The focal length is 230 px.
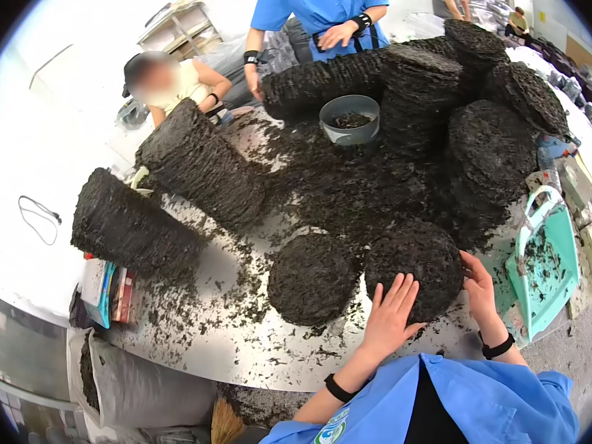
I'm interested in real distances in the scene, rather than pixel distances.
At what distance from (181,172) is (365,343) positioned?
52.7 cm

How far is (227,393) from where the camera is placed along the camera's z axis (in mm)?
1131

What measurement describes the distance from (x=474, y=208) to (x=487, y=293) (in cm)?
23.5

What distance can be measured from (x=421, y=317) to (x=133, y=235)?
2.523 feet

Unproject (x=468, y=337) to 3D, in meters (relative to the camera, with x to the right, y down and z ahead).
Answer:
(0.383, 0.255, 0.349)

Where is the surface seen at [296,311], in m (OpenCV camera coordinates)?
(0.001, 0.195, 0.470)

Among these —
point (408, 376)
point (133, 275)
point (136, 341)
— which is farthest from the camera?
point (133, 275)

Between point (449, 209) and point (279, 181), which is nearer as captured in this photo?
point (449, 209)

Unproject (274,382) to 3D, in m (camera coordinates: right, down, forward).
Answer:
(-0.057, 0.397, 0.464)

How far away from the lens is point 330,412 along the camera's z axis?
282 mm

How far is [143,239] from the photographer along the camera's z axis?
0.59 meters

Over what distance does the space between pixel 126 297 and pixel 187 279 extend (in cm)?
44.3

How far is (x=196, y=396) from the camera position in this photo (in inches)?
39.23

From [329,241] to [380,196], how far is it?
7.38 inches

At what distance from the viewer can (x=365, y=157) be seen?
0.65m

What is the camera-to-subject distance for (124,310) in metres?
0.77

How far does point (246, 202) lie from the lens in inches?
25.91

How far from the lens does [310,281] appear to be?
0.50 m

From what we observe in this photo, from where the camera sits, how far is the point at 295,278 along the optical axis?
0.51 m

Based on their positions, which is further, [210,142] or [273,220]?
[273,220]

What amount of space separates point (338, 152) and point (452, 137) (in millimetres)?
374

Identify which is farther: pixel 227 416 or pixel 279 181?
pixel 227 416

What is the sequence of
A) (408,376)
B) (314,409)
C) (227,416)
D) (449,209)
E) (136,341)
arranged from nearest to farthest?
(408,376), (314,409), (449,209), (136,341), (227,416)
